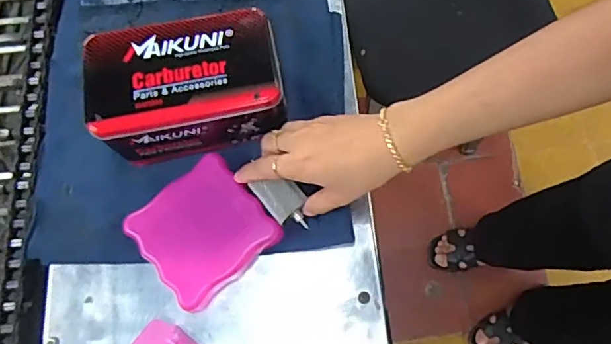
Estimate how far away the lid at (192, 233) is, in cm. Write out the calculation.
Edge pixels: (161, 280), (255, 198)
True span ~ 11.4 cm
Span in pixels = sqrt((255 - 161)**2 + (280 - 198)**2) = 125 px
Focal length ~ 520 px
Depth = focal length * true span / span in pixels = 520 * 11.4 / 125 = 47.4 cm
